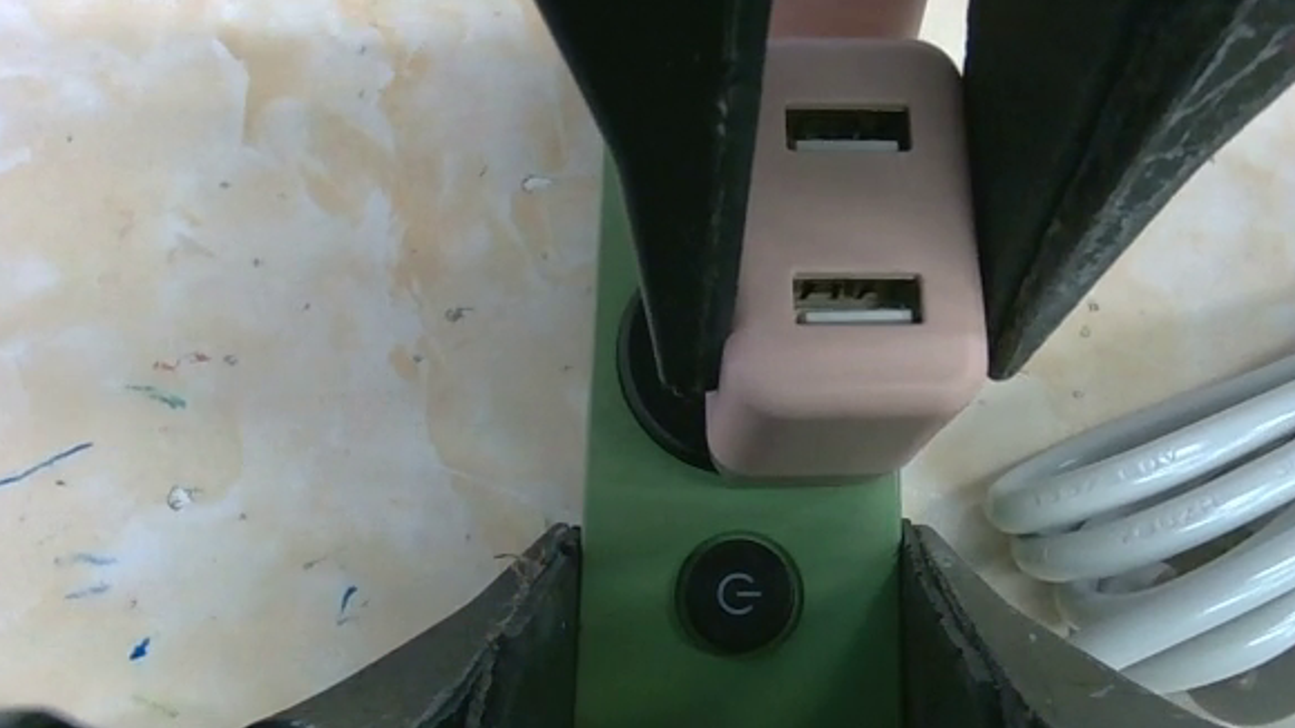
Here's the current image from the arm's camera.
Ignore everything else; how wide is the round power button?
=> 0.016 m.
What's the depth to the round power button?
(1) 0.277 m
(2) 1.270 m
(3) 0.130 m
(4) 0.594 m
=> 3
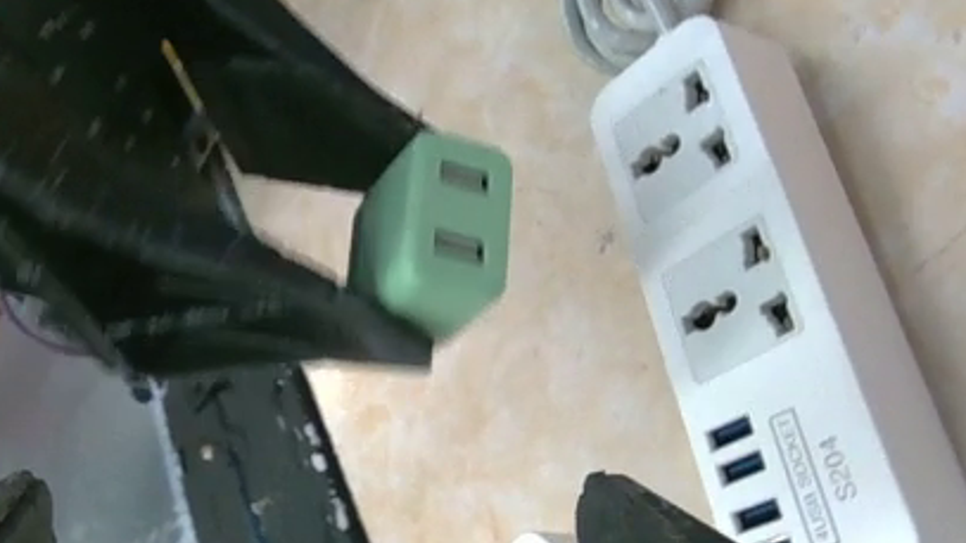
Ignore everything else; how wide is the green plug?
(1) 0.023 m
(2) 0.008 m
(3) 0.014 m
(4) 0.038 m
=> 4
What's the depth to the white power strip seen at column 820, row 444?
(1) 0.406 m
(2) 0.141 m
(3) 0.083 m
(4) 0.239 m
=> 4
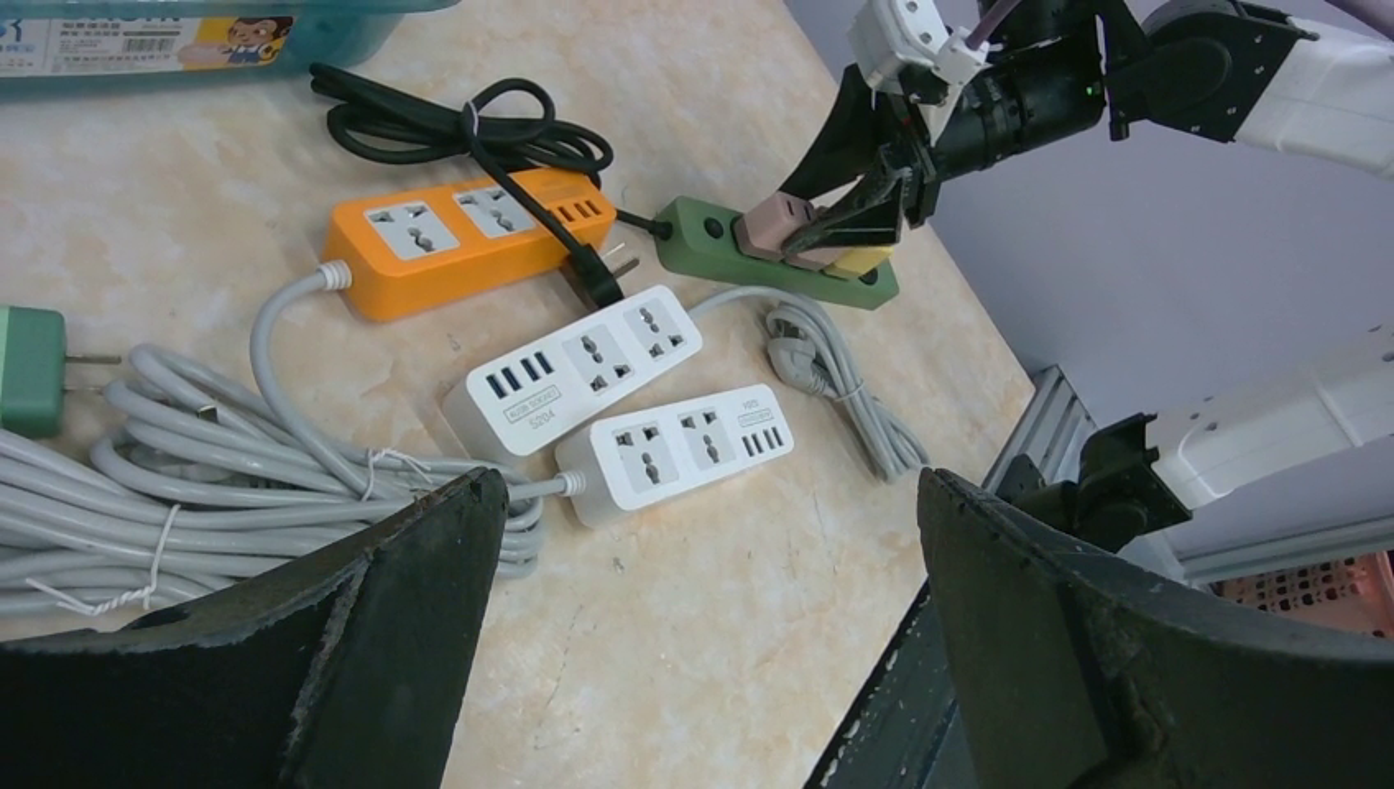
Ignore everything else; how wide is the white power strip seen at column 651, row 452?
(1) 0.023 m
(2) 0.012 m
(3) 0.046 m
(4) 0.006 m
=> 3
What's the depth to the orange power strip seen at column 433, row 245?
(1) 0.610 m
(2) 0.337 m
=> 2
